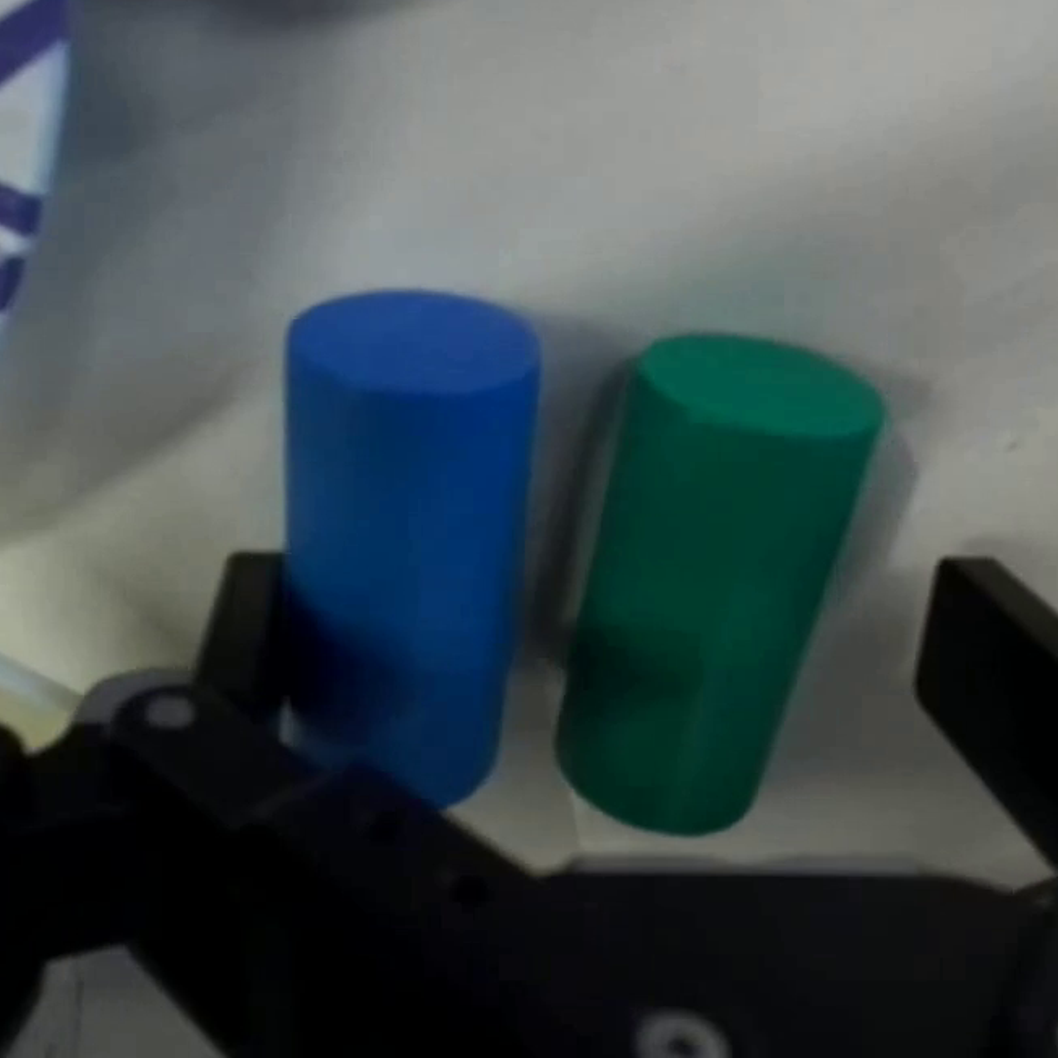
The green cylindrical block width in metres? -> about 0.028 m
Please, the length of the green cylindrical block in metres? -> about 0.067 m
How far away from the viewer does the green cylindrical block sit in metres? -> about 0.136 m
